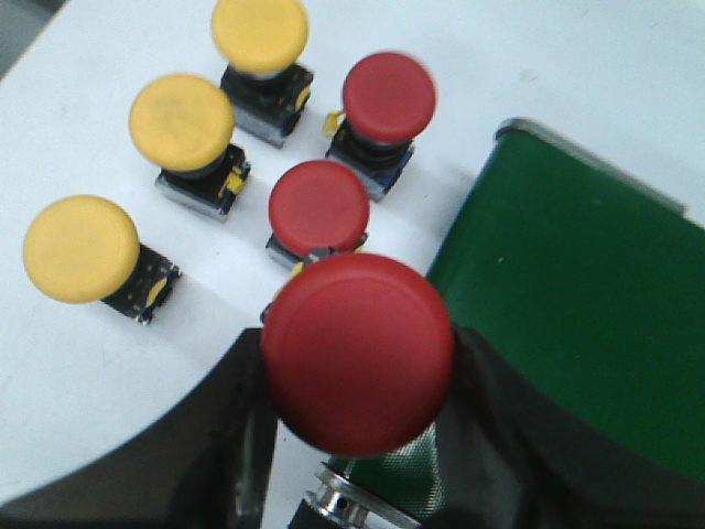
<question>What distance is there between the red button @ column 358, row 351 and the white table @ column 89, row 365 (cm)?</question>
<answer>about 19.4 centimetres</answer>
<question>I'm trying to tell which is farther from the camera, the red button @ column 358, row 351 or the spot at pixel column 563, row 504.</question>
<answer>the red button @ column 358, row 351</answer>
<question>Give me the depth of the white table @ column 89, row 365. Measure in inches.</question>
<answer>about 9.9 inches</answer>
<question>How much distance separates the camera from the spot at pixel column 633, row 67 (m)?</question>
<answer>about 0.320 metres</answer>
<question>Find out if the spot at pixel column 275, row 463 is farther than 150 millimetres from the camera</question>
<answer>yes</answer>
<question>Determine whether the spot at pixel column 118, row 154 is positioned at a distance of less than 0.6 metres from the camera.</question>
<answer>yes</answer>
